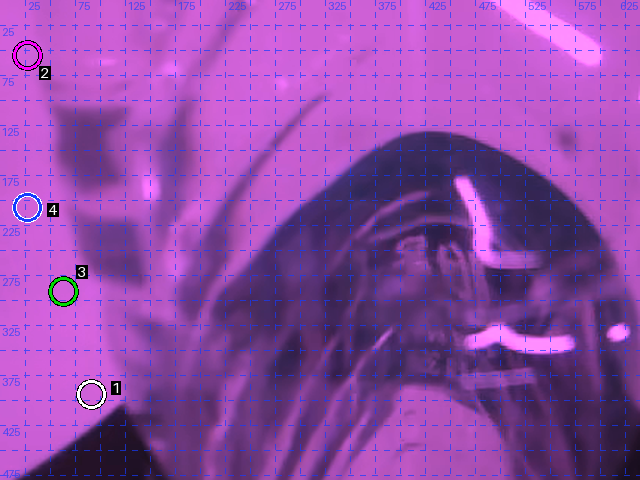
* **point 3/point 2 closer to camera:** point 2
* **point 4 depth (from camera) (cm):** 28.0
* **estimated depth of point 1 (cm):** 34.8
